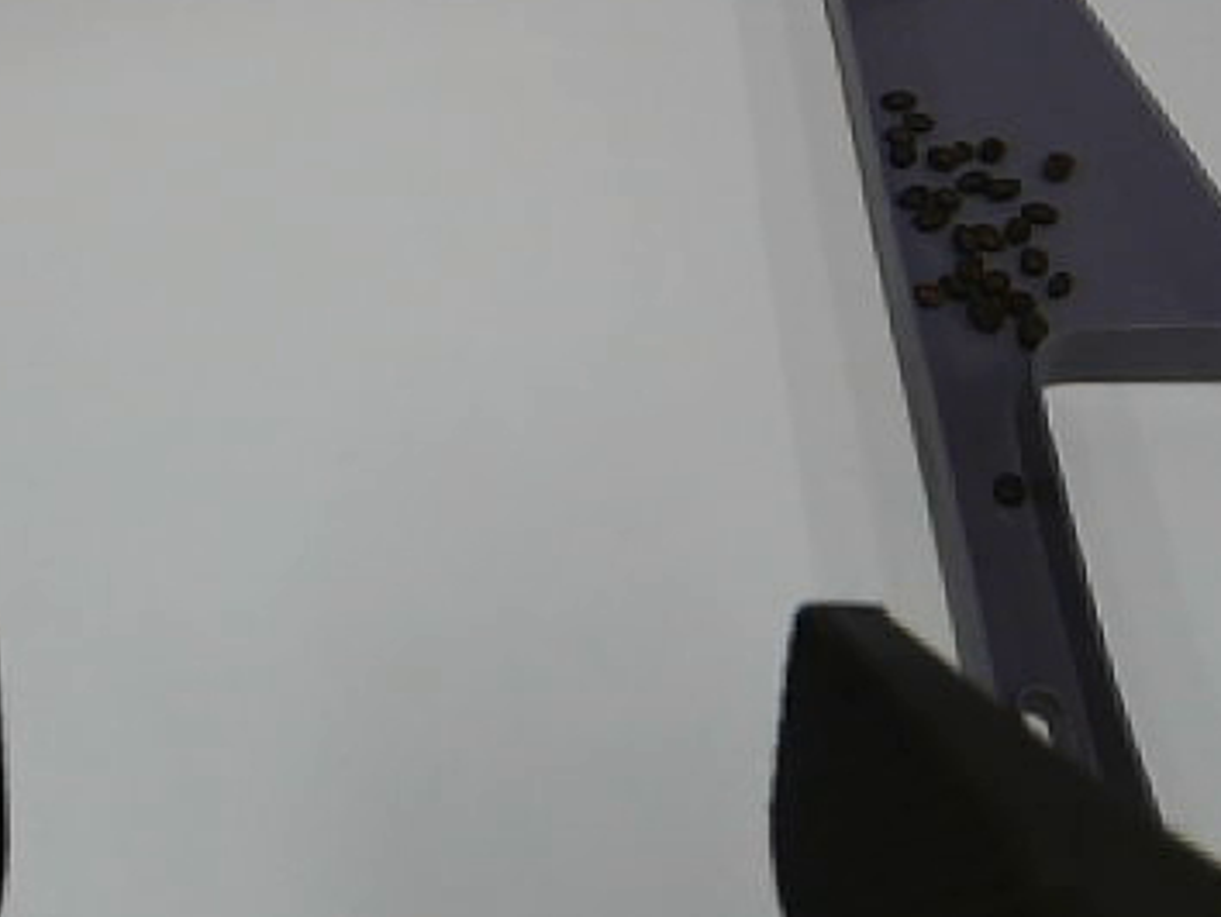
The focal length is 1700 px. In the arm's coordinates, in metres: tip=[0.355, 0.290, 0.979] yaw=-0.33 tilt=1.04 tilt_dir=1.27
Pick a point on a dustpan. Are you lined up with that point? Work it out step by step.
Dustpan: pixel (1026, 194)
Where the gripper would land if lowered vertically: below the picture
Gap right in the picture ~ 0.171 m
Gap up in the picture ~ 0.260 m
Picture right, in the arm's axes = (cos(yaw), sin(yaw)) = (cos(-0.33), sin(-0.33)) = (0.946, -0.324)
Picture up, in the arm's axes = (-sin(yaw), cos(yaw)) = (0.324, 0.946)
Move = gap right * picture right + gap up * picture up = 0.171 * (0.946, -0.324) + 0.260 * (0.324, 0.946) = (0.246, 0.191) m
Target = tip + move = (0.355, 0.290) + (0.246, 0.191) = (0.601, 0.481) m
Length of the move = sqrt(0.246**2 + 0.191**2) = 0.311 m
Lined up (within 0.02 m)? 0.311 >= 0.02, so no
